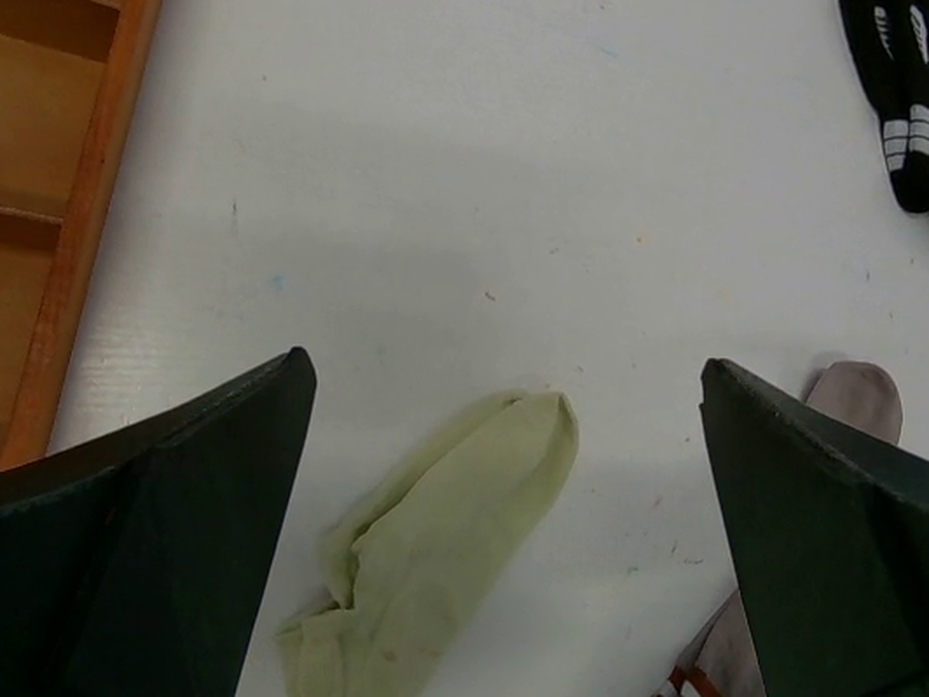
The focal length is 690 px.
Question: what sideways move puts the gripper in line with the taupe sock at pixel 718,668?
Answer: 10.8 cm right.

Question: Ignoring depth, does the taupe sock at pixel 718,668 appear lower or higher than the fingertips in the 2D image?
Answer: Lower.

